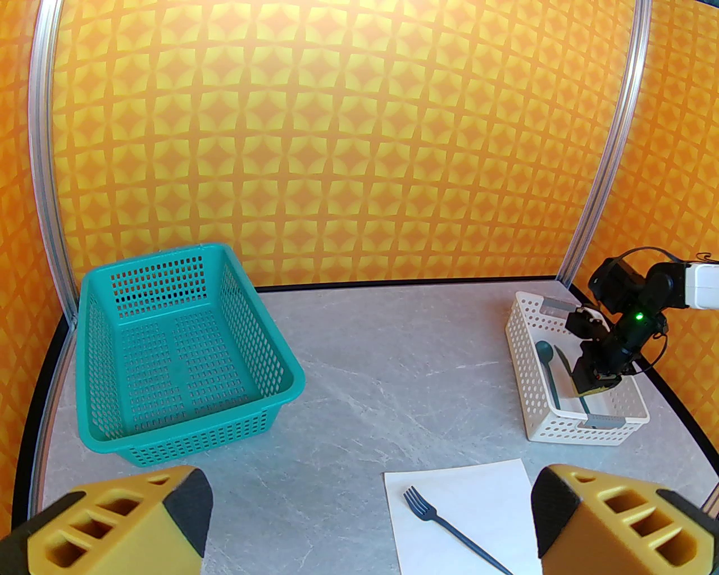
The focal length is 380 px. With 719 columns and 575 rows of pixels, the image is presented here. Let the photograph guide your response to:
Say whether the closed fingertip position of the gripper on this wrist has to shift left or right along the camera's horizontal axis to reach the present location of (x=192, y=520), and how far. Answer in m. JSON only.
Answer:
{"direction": "left", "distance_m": 0.039}

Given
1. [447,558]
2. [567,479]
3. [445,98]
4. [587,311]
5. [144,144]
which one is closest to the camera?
[567,479]

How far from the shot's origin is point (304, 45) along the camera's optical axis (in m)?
0.468

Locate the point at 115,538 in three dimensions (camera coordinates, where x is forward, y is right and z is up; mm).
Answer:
(48, -48, -46)

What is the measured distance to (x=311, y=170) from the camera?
23.67 inches

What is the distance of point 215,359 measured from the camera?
523mm

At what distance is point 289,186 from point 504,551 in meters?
0.622

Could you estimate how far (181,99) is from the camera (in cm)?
45.8

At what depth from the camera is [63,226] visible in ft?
1.599

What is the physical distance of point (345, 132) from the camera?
57.7 centimetres

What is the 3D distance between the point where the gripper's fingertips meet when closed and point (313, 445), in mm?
377

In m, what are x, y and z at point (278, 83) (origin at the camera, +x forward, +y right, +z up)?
(0.496, -0.128, 0.333)

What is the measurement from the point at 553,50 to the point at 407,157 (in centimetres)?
41.1

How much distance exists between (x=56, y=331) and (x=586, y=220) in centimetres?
121.9

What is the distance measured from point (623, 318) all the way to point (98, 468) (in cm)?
71.9

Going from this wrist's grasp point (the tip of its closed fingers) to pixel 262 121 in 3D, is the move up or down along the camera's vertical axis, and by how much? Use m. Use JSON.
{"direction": "up", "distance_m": 0.327}

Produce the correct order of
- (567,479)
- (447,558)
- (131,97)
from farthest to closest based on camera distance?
(131,97) → (447,558) → (567,479)

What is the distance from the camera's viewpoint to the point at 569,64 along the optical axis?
580mm

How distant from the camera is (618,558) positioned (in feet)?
0.148

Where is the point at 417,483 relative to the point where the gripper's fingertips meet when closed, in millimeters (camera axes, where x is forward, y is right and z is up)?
(321, 71, -175)

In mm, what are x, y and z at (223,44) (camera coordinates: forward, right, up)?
(428, -207, 382)

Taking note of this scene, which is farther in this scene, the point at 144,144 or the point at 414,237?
the point at 414,237

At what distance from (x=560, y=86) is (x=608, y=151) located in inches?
9.36

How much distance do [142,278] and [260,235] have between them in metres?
0.223

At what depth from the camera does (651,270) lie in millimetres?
365

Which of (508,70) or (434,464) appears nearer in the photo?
(434,464)

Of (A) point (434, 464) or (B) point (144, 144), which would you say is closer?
(A) point (434, 464)
